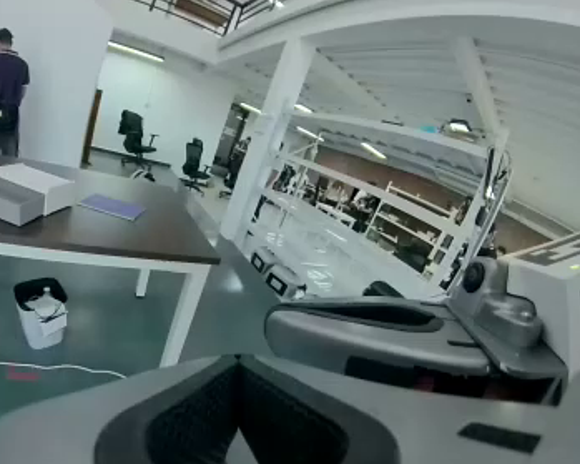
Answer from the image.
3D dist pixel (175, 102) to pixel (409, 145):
5.11 metres
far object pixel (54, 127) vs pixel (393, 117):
Pixel (393, 117)
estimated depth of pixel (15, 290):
0.69 metres
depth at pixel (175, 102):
4.94 metres
